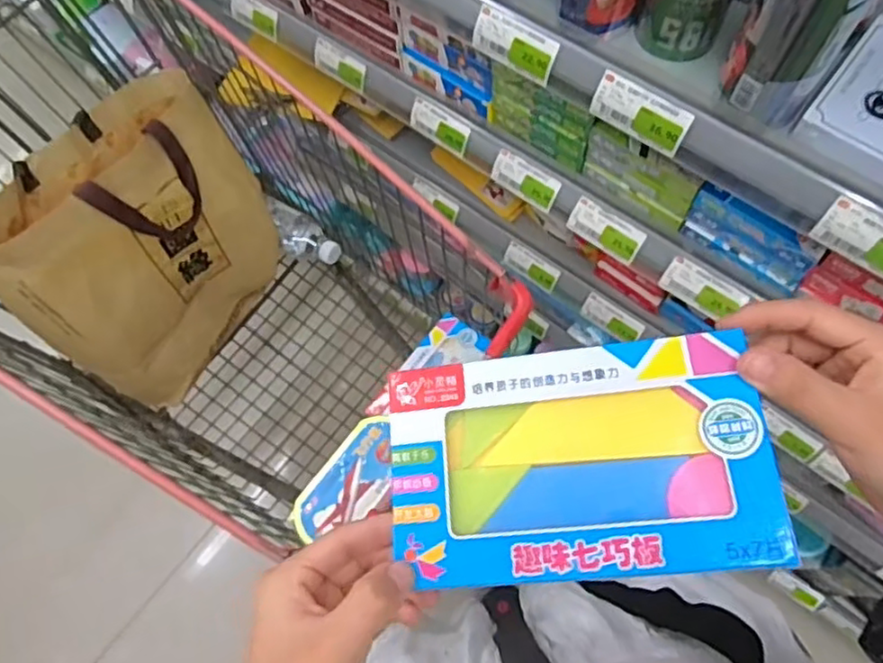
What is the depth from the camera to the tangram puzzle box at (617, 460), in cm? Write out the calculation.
Edge pixels: (390, 478), (773, 450)
Real span parallel to the image plane ≈ 17.3 cm
Span in pixels = √((773 − 390)² + (478 − 450)²) = 384 px
Focal length ≈ 660 px
Depth = focal length × real span ÷ span in pixels = 660 × 17.3 ÷ 384 = 29.7 cm
